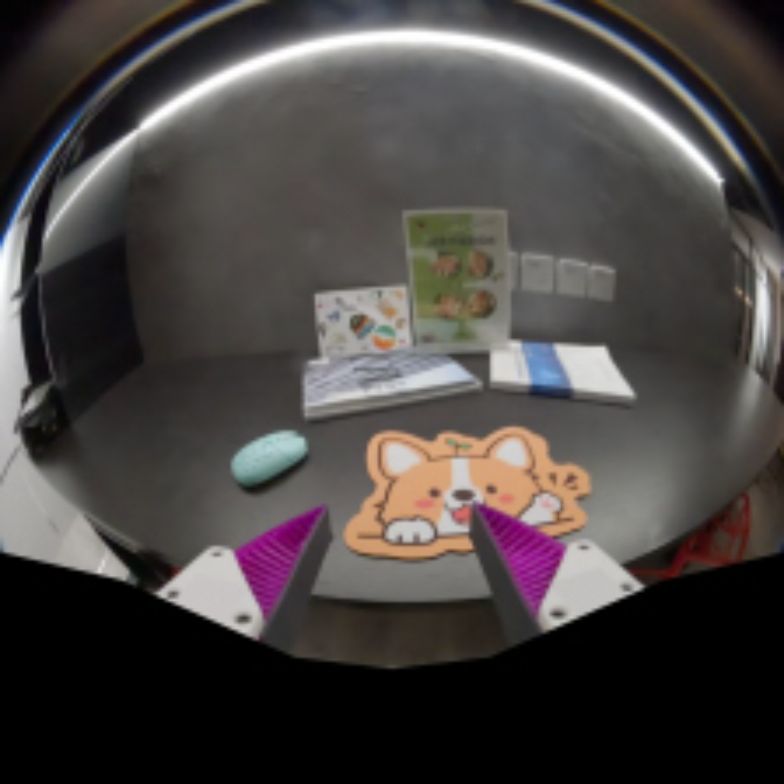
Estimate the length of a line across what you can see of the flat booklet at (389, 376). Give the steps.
Actual span: about 29.8 cm
Edges: (303, 392), (458, 364)
Apparent span = sqrt((458 - 303)^2 + (392 - 364)^2) = 158 px
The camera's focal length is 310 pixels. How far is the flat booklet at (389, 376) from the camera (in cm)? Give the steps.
Depth = focal length * actual span / apparent span = 310 * 29.8 / 158 = 58.5 cm
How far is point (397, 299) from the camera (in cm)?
67.5
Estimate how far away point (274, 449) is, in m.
0.347
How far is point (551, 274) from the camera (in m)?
0.637
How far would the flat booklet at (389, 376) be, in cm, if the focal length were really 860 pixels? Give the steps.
Depth = focal length * actual span / apparent span = 860 * 29.8 / 158 = 162.2 cm
